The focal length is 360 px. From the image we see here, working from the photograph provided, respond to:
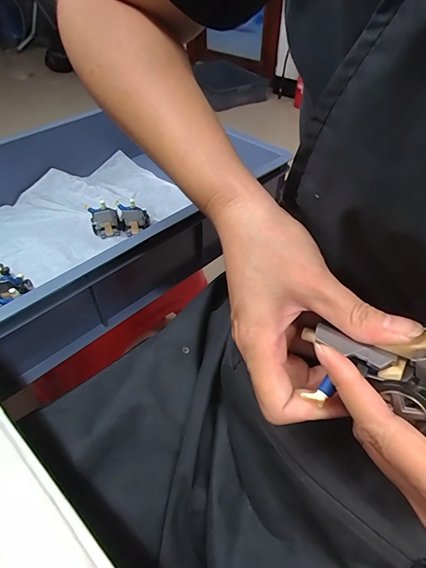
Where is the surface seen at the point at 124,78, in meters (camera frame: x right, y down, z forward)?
(-0.054, -0.126, 0.221)

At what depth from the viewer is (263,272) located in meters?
0.173

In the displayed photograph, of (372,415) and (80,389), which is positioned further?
(80,389)

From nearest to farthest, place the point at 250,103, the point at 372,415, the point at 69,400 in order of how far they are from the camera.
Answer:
the point at 372,415 < the point at 69,400 < the point at 250,103

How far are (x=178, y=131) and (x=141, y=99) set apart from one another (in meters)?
0.034

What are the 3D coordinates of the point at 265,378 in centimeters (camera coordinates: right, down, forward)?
(2.5, 4.5, 17.3)

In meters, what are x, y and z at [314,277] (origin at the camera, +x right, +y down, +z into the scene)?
(0.048, -0.003, 0.171)

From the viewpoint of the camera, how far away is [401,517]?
181 millimetres

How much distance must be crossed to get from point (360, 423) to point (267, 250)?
86 millimetres

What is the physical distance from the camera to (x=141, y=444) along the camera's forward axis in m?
0.257

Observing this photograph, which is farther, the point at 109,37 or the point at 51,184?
the point at 51,184

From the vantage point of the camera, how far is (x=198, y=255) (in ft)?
1.823

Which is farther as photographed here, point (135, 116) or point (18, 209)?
point (18, 209)

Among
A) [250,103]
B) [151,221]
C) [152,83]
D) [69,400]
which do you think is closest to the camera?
[152,83]

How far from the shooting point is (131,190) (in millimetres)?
731

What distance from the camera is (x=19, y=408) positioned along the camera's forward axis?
0.423 meters

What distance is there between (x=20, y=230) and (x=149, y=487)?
21.16 inches

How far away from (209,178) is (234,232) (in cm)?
3.4

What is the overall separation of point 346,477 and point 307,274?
112 millimetres

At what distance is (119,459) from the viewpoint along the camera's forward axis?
250 millimetres

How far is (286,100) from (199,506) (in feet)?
8.483

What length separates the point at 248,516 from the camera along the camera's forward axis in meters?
0.243

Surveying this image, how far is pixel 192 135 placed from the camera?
8.18 inches
